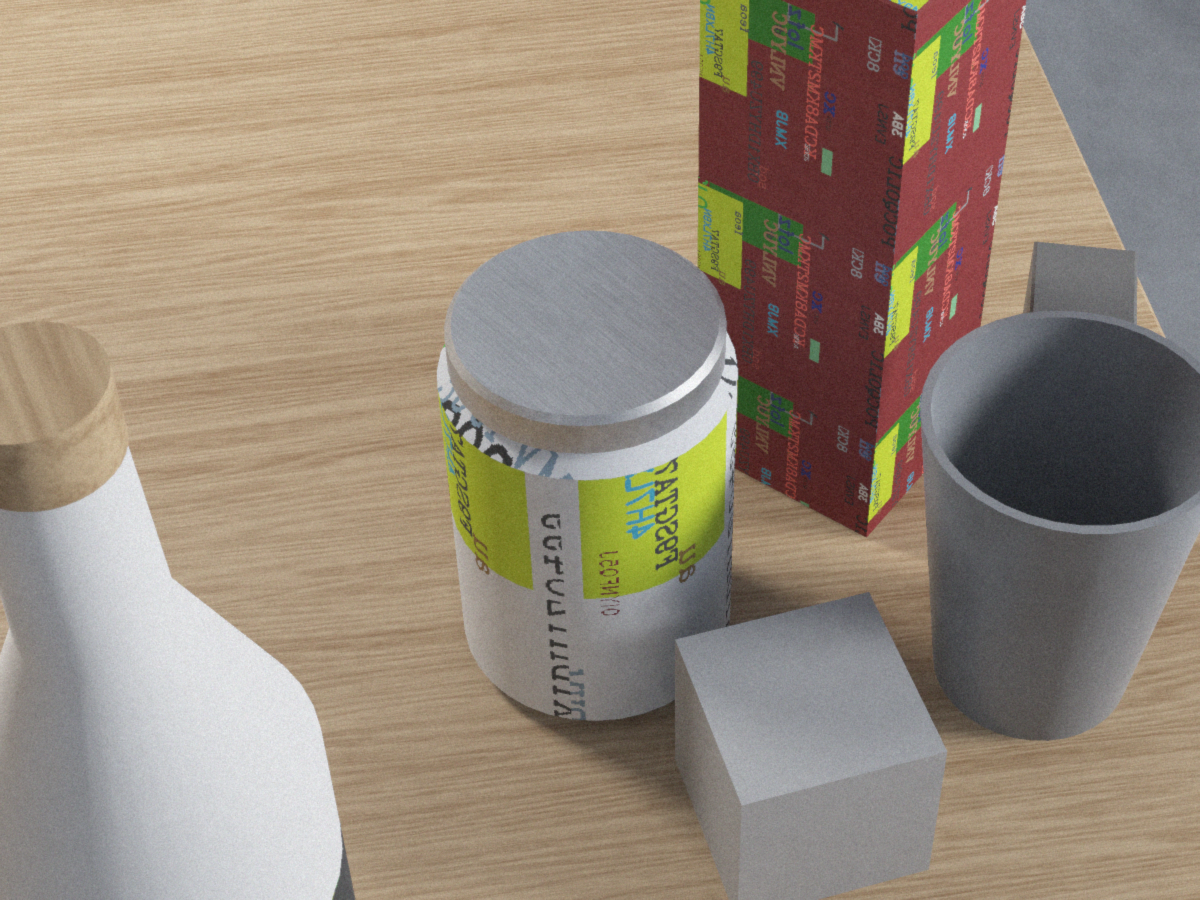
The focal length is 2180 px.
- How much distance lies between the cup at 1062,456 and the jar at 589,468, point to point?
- roughly 16.8 cm
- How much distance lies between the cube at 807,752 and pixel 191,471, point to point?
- roughly 27.1 cm
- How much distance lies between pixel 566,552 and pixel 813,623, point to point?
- roughly 7.7 cm
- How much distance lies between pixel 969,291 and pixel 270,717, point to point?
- roughly 34.9 cm
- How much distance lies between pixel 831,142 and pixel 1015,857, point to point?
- roughly 22.0 cm
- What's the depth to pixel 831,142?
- roughly 63.4 cm
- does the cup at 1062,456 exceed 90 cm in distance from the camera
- no
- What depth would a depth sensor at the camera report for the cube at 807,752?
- roughly 60.8 cm
